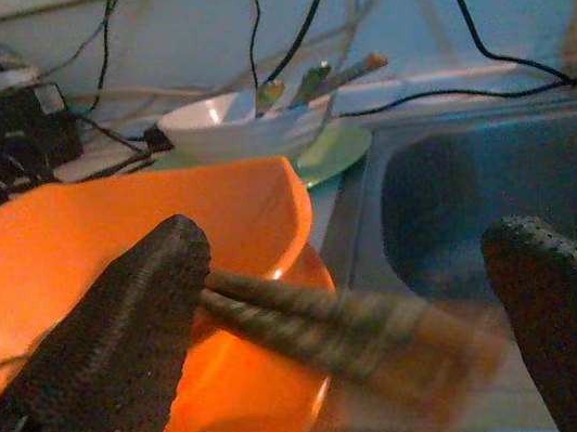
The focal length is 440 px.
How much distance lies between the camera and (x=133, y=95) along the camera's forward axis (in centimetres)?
62.9

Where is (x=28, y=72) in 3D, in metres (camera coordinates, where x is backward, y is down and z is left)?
(-0.606, -0.196, 0.351)

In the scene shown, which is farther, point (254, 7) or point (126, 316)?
point (254, 7)

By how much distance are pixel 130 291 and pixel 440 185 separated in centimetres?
43.0

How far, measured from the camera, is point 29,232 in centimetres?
24.9

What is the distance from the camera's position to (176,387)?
0.269 ft

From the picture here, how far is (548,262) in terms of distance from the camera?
0.076 metres

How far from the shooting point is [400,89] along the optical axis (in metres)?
0.540

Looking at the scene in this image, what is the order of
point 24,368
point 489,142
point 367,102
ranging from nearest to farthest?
point 24,368 < point 489,142 < point 367,102

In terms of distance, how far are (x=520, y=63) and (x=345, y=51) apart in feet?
0.662

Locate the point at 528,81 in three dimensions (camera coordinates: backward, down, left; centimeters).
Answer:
(-49.3, -15.8, -28.1)

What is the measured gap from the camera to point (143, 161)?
51.5 centimetres

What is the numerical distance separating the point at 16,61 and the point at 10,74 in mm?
84

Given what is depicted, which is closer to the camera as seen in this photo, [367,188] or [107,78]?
[367,188]

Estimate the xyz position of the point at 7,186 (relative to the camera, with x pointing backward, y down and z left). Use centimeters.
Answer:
(-56.5, -3.7, 35.1)

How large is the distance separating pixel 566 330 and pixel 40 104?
2.210ft

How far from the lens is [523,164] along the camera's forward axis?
454mm

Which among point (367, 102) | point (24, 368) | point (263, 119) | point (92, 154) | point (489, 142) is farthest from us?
point (92, 154)

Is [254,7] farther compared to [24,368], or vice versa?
[254,7]

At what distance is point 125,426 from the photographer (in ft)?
0.216

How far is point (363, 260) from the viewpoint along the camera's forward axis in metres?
0.257

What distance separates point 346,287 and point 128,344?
0.582ft

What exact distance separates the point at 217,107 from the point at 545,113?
34.4 centimetres
